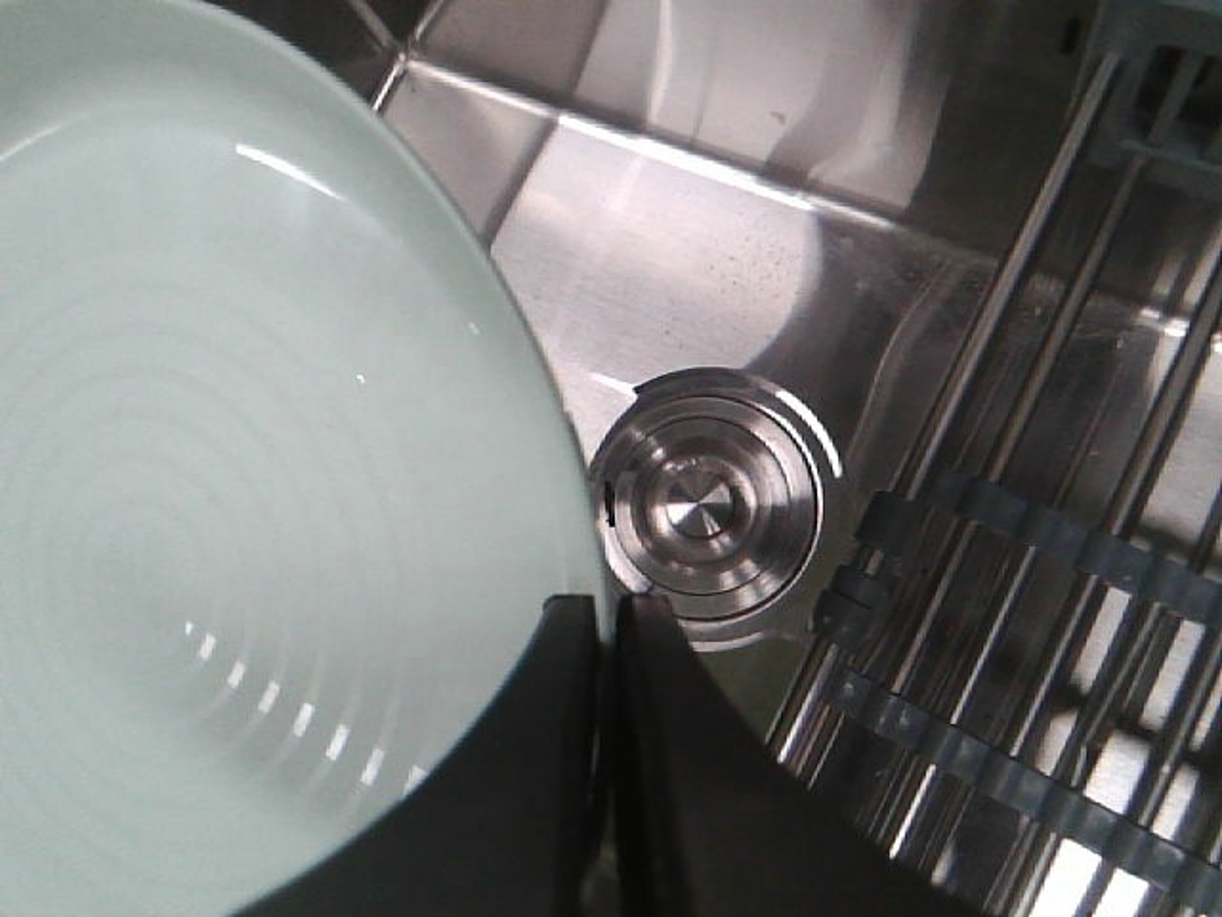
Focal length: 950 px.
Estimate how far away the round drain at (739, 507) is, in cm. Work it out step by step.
Real span ~ 11.6 cm
Opposite edges: (607, 437), (815, 548)
Apparent span = sqrt((815 - 607)**2 + (548 - 437)**2) = 236 px
Depth = focal length * real span / apparent span = 950 * 11.6 / 236 = 46.7 cm
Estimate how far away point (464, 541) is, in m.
0.151
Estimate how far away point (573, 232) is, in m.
0.510
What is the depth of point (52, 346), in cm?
17.3
